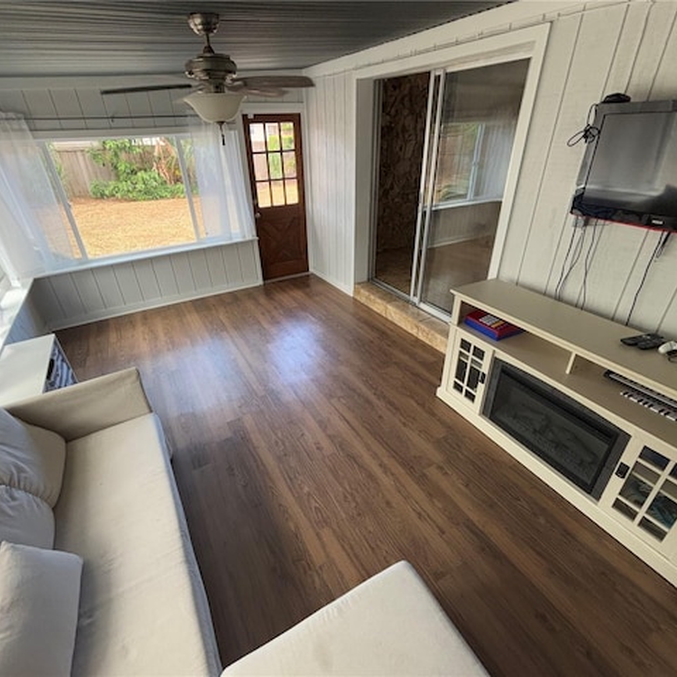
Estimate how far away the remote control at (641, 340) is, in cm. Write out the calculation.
Opposite edges: (620, 342), (663, 339)
Actual size across the line of sight ~ 20.4 cm
Apparent size = sqrt((663 - 620)**2 + (342 - 339)**2) = 43 px
Focal length ~ 360 px
Distance = focal length * actual size / apparent size = 360 * 20.4 / 43 = 170.8 cm
